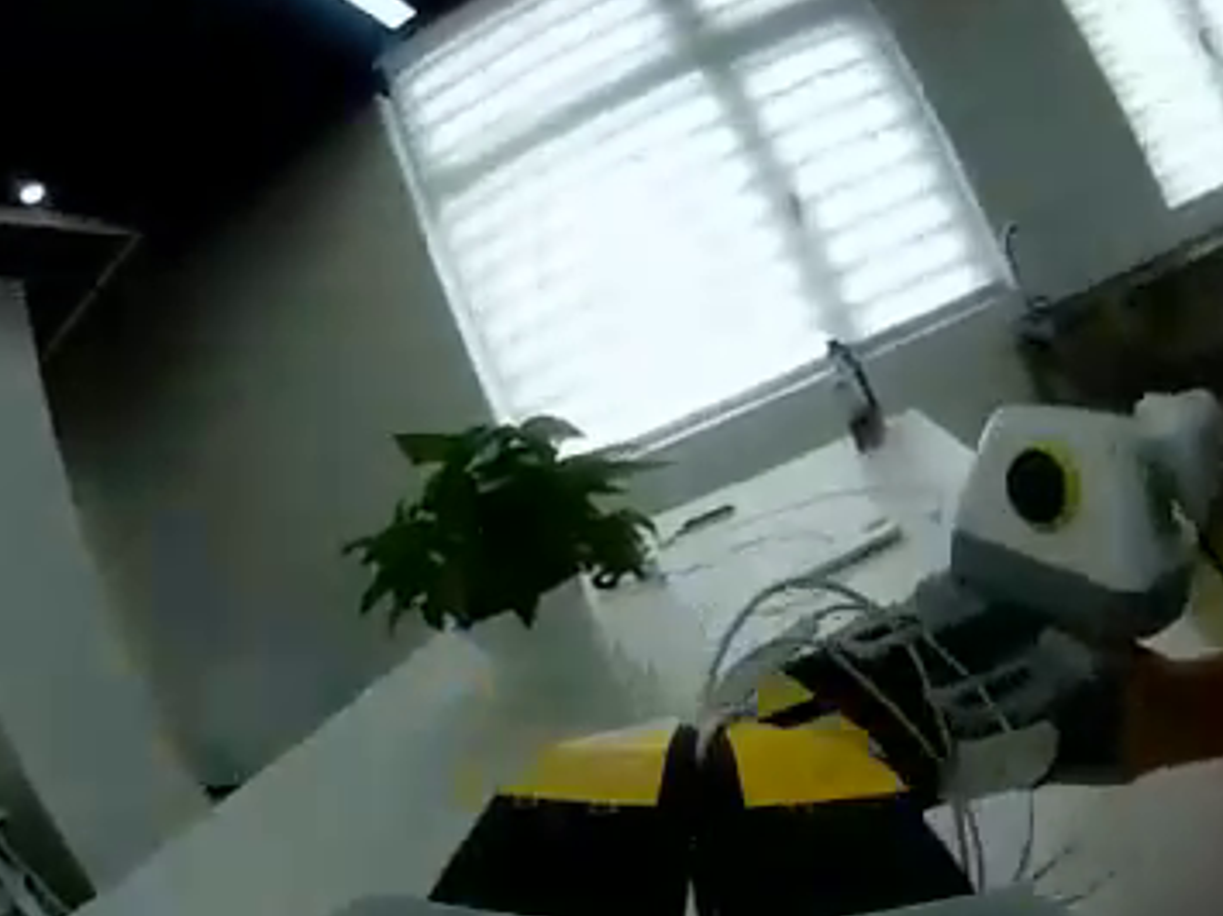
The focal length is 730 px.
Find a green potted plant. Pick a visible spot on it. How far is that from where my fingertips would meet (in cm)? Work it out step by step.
Where the fingertips would meet: pixel (670, 669), depth ≈ 12.4 cm
Green potted plant: pixel (515, 518), depth ≈ 81.2 cm
Ahead = object depth − fingertip depth = 81.2 − 12.4 = 68.8 cm
Right of the fingertips ≈ -19.2 cm
Down from the fingertips ≈ 9.8 cm
Total distance = √(ahead² + right² + down²) = √(68.8² + (-19.2)² + 9.8²) = 72.1 cm
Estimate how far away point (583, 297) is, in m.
2.51
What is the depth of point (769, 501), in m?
1.47
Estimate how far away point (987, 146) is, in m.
2.24
